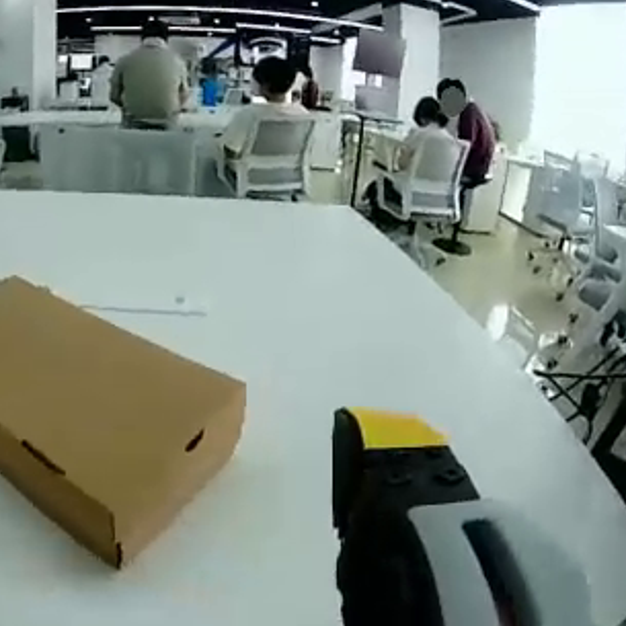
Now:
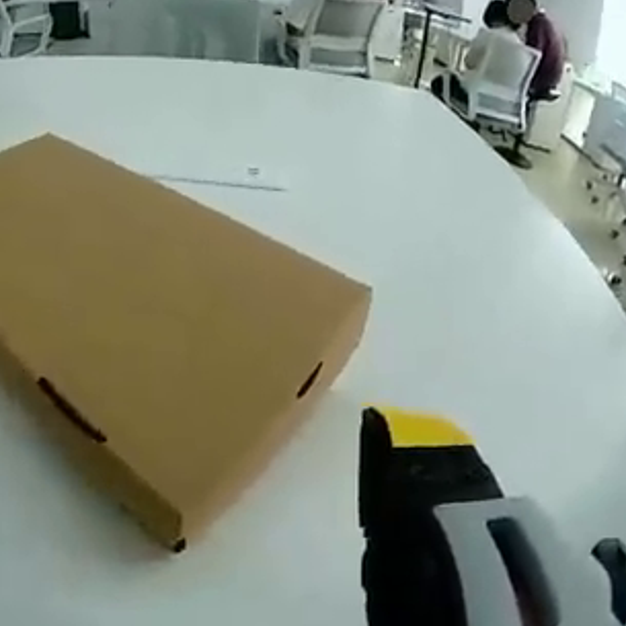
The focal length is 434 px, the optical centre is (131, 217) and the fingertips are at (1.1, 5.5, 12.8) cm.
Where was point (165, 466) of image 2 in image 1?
[99, 489]
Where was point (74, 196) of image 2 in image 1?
[38, 326]
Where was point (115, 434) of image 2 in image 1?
[69, 470]
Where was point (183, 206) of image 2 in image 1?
[115, 333]
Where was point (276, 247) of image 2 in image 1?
[178, 359]
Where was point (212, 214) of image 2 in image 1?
[135, 338]
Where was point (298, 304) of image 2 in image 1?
[190, 394]
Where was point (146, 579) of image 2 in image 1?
[97, 592]
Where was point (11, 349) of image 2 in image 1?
[1, 423]
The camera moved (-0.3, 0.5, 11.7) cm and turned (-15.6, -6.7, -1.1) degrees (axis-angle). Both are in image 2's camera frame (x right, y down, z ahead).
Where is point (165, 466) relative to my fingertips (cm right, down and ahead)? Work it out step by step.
In image 1: (99, 489)
Lens distortion: too large to triangulate
Depth ≈ 13.6 cm
Right of the camera ≈ 1.2 cm
Down from the camera ≈ 8.9 cm
Offset = (right, down, depth) - fingertips = (1.2, 8.9, 13.6) - (1.1, 5.5, 12.8) = (0.1, 3.4, 0.8) cm
Between the fingers? no
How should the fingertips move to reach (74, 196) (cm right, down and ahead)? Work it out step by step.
In image 1: (38, 326)
Lens distortion: too large to triangulate
Depth ≈ 29.4 cm
Right of the camera = (x - centre x) × depth / focal length = (74 - 131) × 29.4 / 434 = -3.9 cm
Down from the camera = (y - centre y) × depth / focal length = (196 - 217) × 29.4 / 434 = -1.4 cm
Offset = (right, down, depth) - fingertips = (-3.9, -1.4, 29.4) - (1.1, 5.5, 12.8) = (-5.0, -6.9, 16.6) cm
Between the fingers? no
